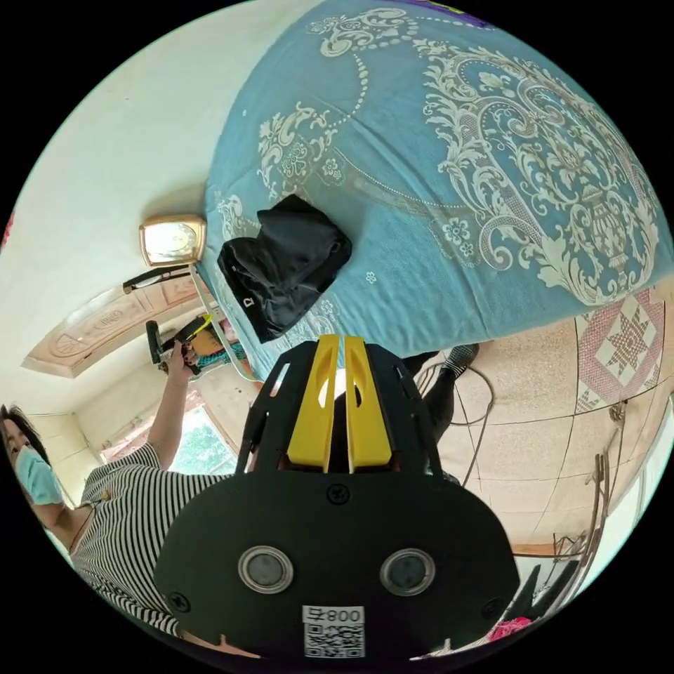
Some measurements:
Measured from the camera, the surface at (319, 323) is 0.39 meters away.
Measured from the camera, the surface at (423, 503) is 0.04 meters away.
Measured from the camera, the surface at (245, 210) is 0.39 meters away.
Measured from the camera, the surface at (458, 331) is 0.21 meters away.
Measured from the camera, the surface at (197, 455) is 1.94 meters away.
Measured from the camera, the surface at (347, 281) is 0.30 meters away.
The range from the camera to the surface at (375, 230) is 0.23 meters.
